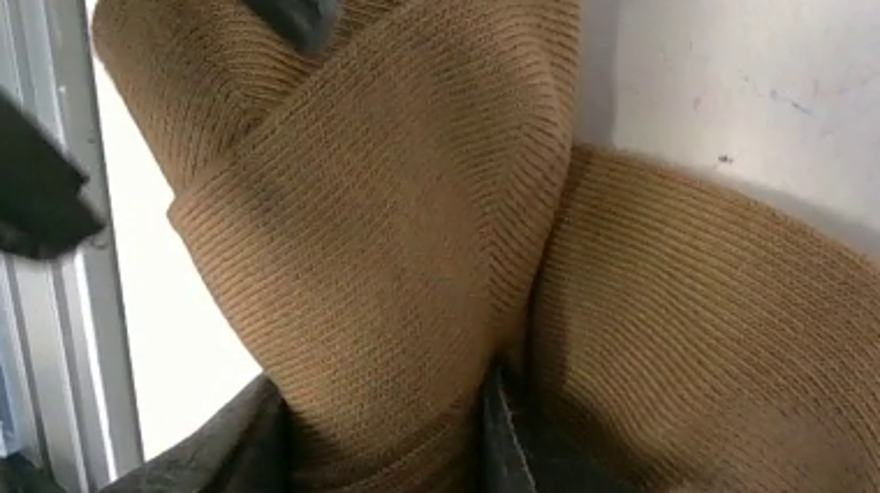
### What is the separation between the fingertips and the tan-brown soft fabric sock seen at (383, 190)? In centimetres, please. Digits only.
4.7

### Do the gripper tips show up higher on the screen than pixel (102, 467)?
yes

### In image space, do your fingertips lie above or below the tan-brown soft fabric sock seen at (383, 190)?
below

